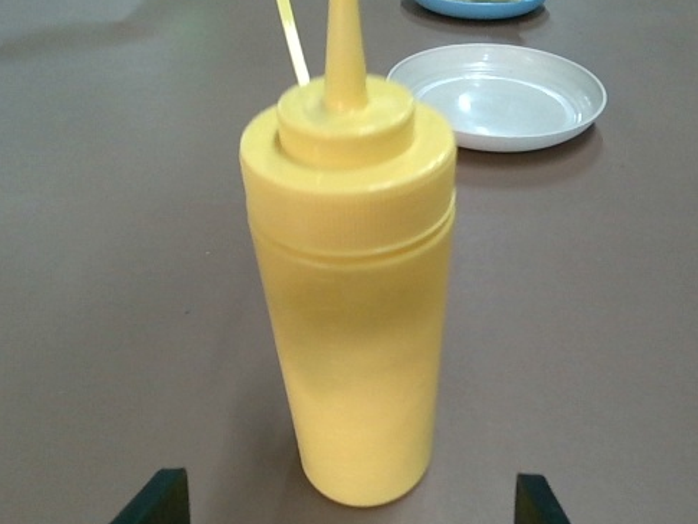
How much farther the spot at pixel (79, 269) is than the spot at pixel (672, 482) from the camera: 14 centimetres.
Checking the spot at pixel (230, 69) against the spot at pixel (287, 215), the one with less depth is the spot at pixel (287, 215).
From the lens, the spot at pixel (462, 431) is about 27 centimetres away.
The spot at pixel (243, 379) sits 30 centimetres from the camera.
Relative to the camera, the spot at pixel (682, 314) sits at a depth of 31 centimetres.
